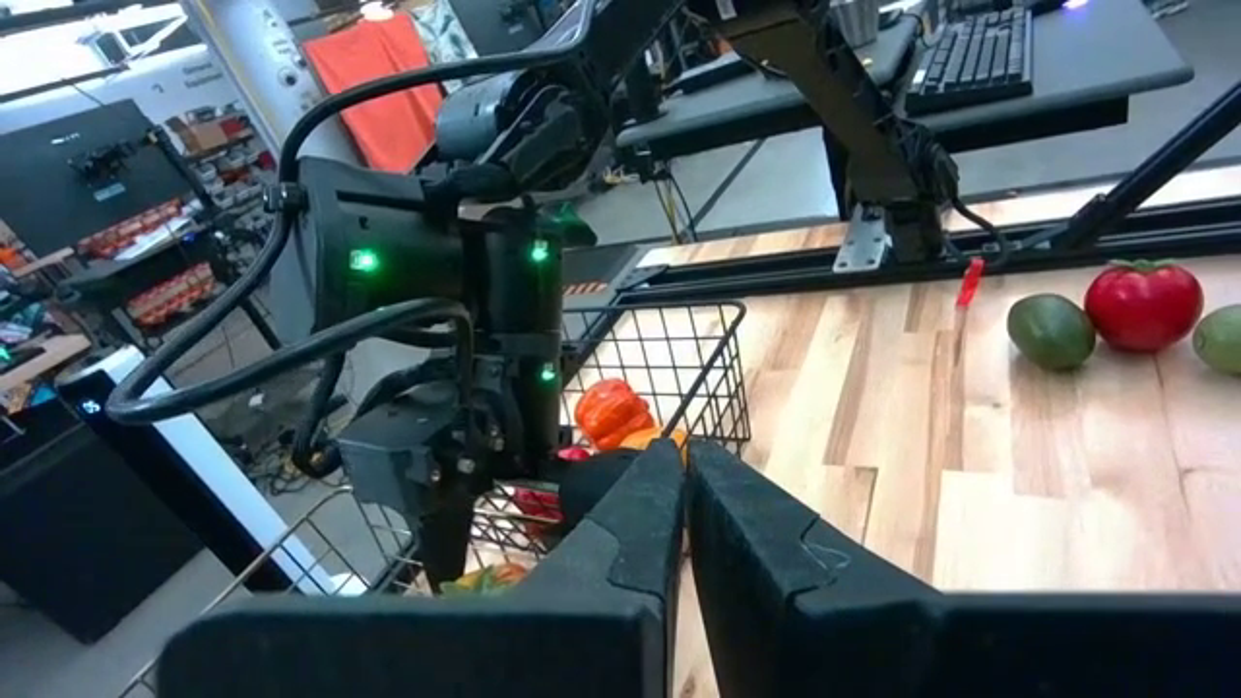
In reality, the fruit at [1050, 322] is 63 mm wide.
The fruit at [1050, 322] is at a depth of 479 mm.
